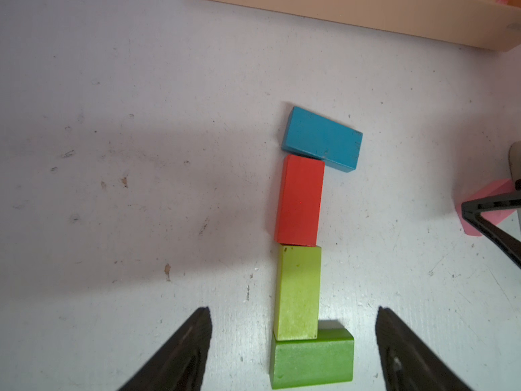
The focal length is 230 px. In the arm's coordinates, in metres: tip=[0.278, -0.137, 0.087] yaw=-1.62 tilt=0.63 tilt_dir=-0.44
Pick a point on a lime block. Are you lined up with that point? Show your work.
Lime block: at (297, 292)
Going straight down, the gripper lands at: (264, 279)
Error right in the image ≈ 0.020 m
Error up in the image ≈ -0.007 m
Image right, in the arm's axes = (cos(yaw), sin(yaw)) = (cos(-1.62), sin(-1.62)) = (-0.049, -0.999)
Image up, in the arm's axes = (-sin(yaw), cos(yaw)) = (0.999, -0.049)
Move = error right × image right + error up × image up = 0.020 × (-0.049, -0.999) + (-0.007) × (0.999, -0.049) = (-0.008, -0.020) m
Goal = tip + move = (0.278, -0.137) + (-0.008, -0.020) = (0.270, -0.157) m
Distance to move = √((-0.008)² + (-0.020)²) = 0.022 m
Lined up (within 0.02 m)? 0.022 ≥ 0.02, so no
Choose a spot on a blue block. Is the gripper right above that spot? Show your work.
Blue block: at (322, 138)
Going straight down, the gripper lands at: (264, 279)
Error right in the image ≈ 0.039 m
Error up in the image ≈ 0.096 m
Image right, in the arm's axes = (cos(yaw), sin(yaw)) = (cos(-1.62), sin(-1.62)) = (-0.049, -0.999)
Image up, in the arm's axes = (-sin(yaw), cos(yaw)) = (0.999, -0.049)
Move = error right × image right + error up × image up = 0.039 × (-0.049, -0.999) + 0.096 × (0.999, -0.049) = (0.094, -0.044) m
Goal = tip + move = (0.278, -0.137) + (0.094, -0.044) = (0.372, -0.181) m
Distance to move = √(0.094² + (-0.044)²) = 0.104 m
Lined up (within 0.02 m)? 0.104 ≥ 0.02, so no
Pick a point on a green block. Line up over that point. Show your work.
Green block: at (311, 358)
Going straight down, the gripper lands at: (264, 279)
Error right in the image ≈ 0.031 m
Error up in the image ≈ -0.050 m
Image right, in the arm's axes = (cos(yaw), sin(yaw)) = (cos(-1.62), sin(-1.62)) = (-0.049, -0.999)
Image up, in the arm's axes = (-sin(yaw), cos(yaw)) = (0.999, -0.049)
Move = error right × image right + error up × image up = 0.031 × (-0.049, -0.999) + (-0.050) × (0.999, -0.049) = (-0.051, -0.029) m
Goal = tip + move = (0.278, -0.137) + (-0.051, -0.029) = (0.227, -0.166) m
Distance to move = √((-0.051)² + (-0.029)²) = 0.059 m
Lined up before moving (within 0.02 m)? 0.059 ≥ 0.02, so no
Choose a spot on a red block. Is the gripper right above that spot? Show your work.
Red block: at (299, 201)
Going straight down, the gripper lands at: (264, 279)
Error right in the image ≈ 0.021 m
Error up in the image ≈ 0.052 m
Image right, in the arm's axes = (cos(yaw), sin(yaw)) = (cos(-1.62), sin(-1.62)) = (-0.049, -0.999)
Image up, in the arm's axes = (-sin(yaw), cos(yaw)) = (0.999, -0.049)
Move = error right × image right + error up × image up = 0.021 × (-0.049, -0.999) + 0.052 × (0.999, -0.049) = (0.051, -0.024) m
Goal = tip + move = (0.278, -0.137) + (0.051, -0.024) = (0.329, -0.161) m
Distance to move = √(0.051² + (-0.024)²) = 0.056 m
Lined up (within 0.02 m)? 0.056 ≥ 0.02, so no
